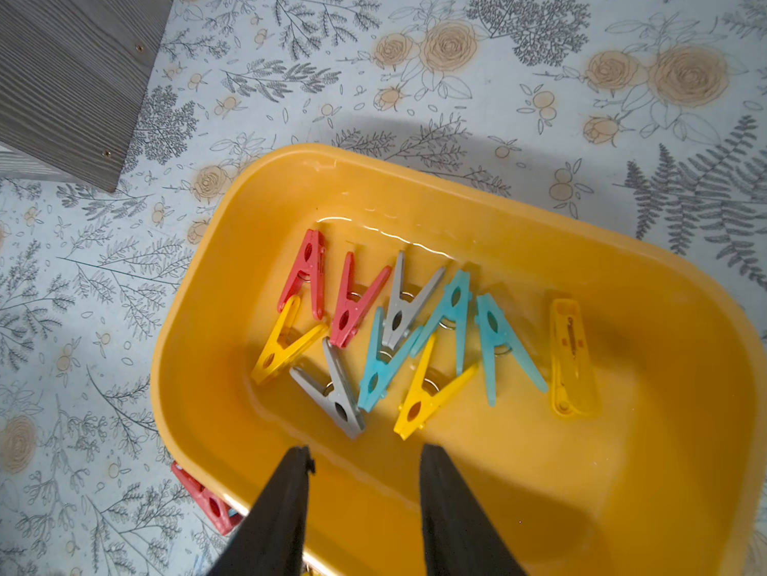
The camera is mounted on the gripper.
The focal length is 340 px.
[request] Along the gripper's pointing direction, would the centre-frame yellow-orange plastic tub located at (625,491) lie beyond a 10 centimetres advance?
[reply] no
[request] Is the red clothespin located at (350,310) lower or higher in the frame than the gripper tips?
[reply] higher
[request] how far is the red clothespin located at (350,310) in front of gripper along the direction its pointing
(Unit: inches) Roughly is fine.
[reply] 5 inches
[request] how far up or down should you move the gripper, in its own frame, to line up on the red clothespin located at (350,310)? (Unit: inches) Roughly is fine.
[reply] 1 inch down
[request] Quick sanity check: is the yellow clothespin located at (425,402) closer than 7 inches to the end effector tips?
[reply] yes
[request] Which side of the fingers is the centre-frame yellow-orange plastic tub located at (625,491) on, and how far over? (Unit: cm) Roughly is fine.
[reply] 12 centimetres to the right
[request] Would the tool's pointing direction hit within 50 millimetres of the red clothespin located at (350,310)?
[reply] yes
